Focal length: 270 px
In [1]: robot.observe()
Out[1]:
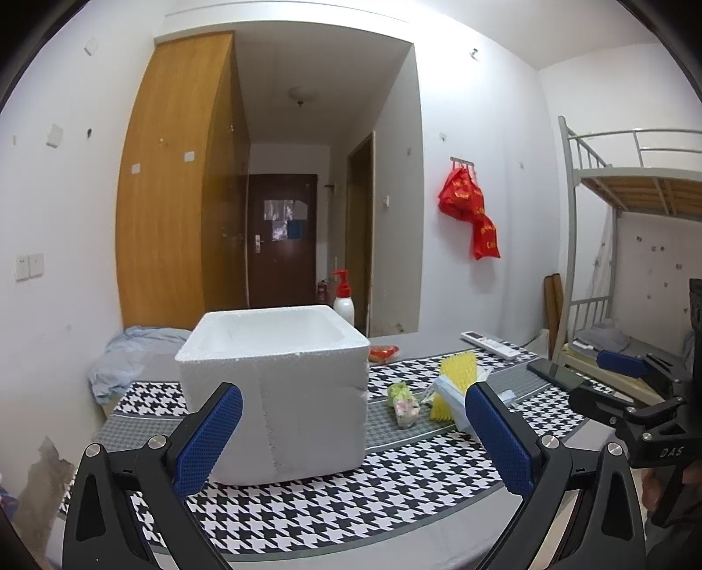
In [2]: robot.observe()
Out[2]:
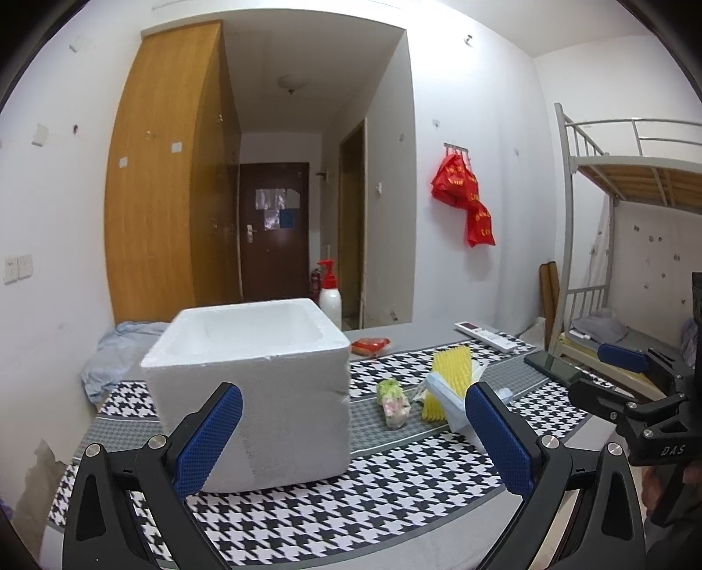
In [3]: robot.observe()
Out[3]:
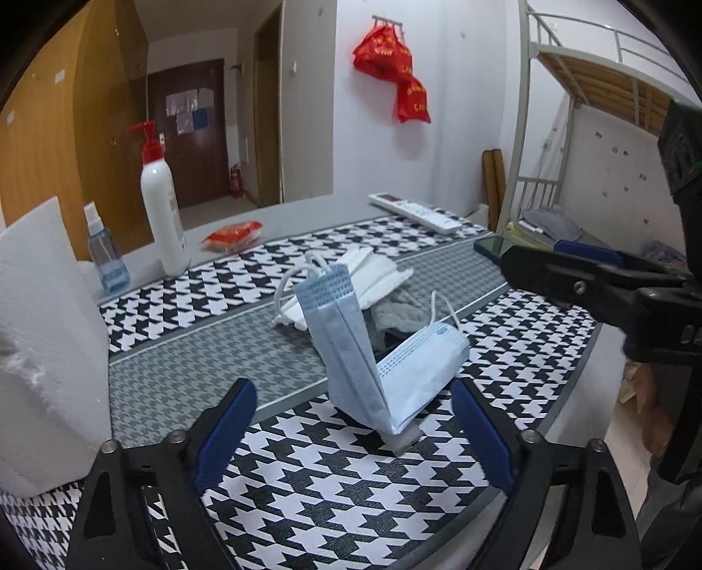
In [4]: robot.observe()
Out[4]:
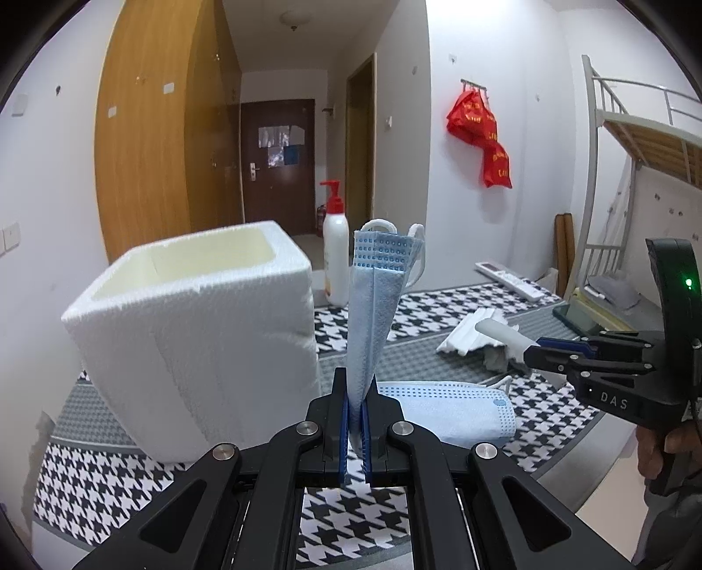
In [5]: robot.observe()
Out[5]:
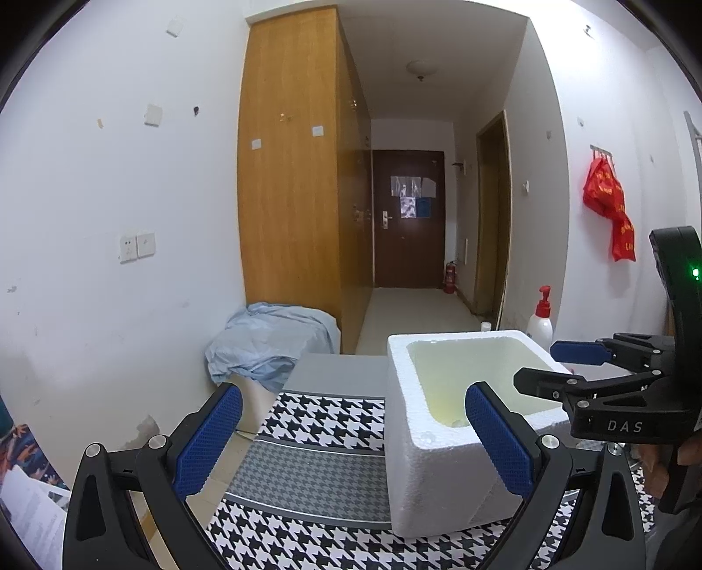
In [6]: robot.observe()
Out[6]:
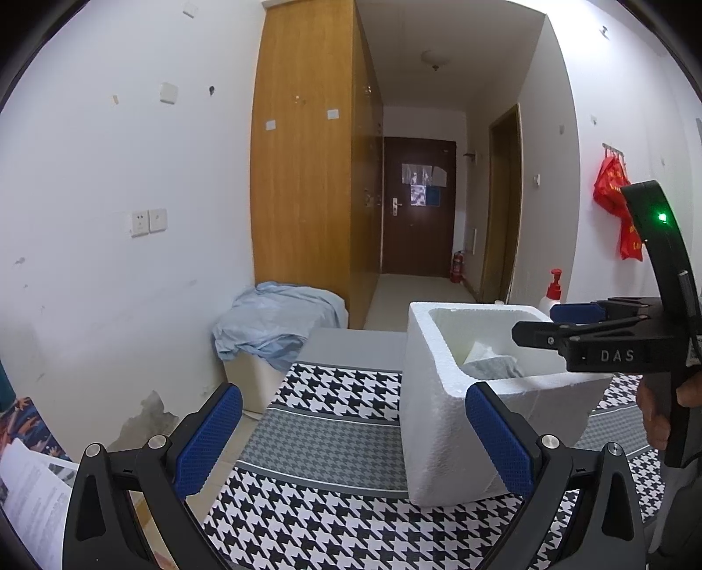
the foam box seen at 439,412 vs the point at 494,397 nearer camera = the point at 494,397
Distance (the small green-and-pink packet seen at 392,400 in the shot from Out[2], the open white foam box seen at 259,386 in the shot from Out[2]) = 21 cm
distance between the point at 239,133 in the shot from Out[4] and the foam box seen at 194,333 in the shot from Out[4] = 389 cm
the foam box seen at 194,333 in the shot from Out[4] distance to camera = 14 cm
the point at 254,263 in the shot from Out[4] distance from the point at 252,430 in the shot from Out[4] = 18 cm
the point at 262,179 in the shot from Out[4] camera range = 330 cm
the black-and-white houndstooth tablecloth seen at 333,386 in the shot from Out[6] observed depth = 42 cm
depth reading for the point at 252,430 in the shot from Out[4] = 19 cm
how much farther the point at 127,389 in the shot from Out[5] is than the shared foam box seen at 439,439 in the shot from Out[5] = 51 cm
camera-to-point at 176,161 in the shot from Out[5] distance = 83 cm
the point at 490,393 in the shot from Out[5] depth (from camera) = 9 cm
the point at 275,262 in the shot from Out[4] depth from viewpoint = 16 cm
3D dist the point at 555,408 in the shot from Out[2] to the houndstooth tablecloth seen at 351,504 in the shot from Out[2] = 35 cm
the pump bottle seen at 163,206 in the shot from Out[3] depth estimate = 23 cm
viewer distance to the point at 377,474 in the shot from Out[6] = 26 cm
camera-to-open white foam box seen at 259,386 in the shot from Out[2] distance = 20 cm
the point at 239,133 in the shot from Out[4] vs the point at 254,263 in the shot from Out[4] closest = the point at 254,263 in the shot from Out[4]
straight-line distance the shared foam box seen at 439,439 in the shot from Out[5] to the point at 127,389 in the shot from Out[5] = 101 cm
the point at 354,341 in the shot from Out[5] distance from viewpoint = 209 cm
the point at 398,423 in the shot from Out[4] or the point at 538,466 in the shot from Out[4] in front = the point at 398,423 in the shot from Out[4]
